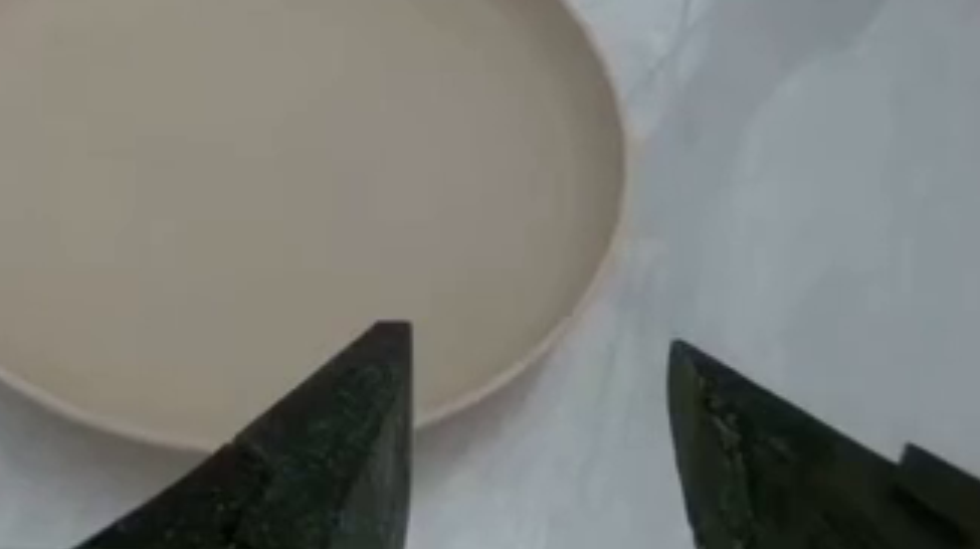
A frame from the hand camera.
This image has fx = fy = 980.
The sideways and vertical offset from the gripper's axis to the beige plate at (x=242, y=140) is 0.064 m left and 0.028 m down.
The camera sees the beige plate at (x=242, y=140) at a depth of 0.275 m.
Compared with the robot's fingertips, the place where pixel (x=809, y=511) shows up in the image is lower.
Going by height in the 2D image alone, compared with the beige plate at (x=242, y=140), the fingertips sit lower.
